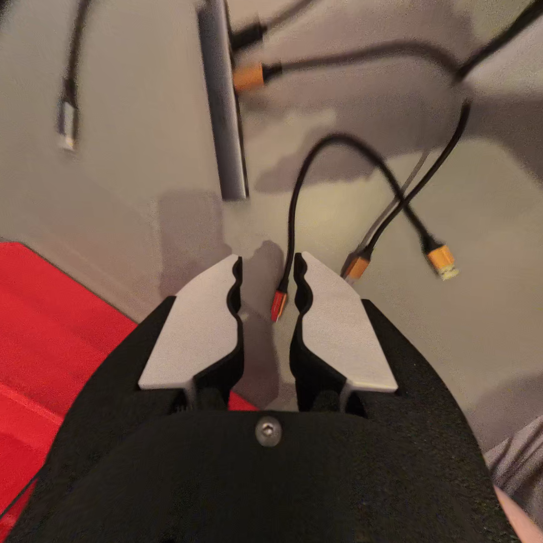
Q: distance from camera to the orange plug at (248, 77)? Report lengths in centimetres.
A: Roughly 15.0 centimetres
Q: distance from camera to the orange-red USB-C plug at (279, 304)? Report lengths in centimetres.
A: Roughly 19.7 centimetres
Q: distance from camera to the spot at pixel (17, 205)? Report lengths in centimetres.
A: Roughly 17.9 centimetres
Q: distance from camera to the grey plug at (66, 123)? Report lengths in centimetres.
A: Roughly 16.3 centimetres
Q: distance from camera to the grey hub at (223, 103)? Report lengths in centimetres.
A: Roughly 15.8 centimetres
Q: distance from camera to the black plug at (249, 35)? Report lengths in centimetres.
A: Roughly 14.8 centimetres
